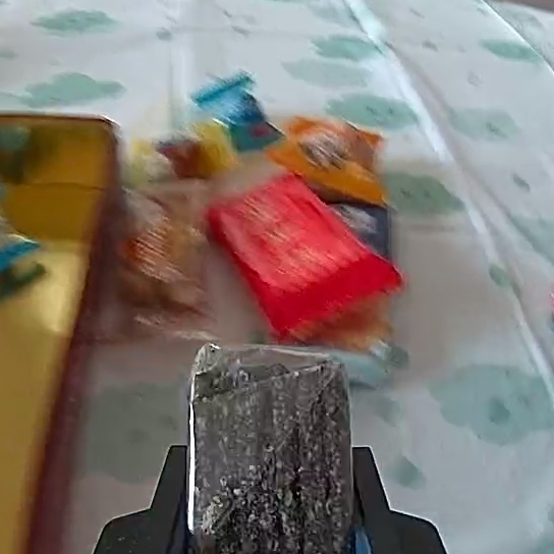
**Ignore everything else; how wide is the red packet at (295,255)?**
About 5.4 cm

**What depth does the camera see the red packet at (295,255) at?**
About 28.6 cm

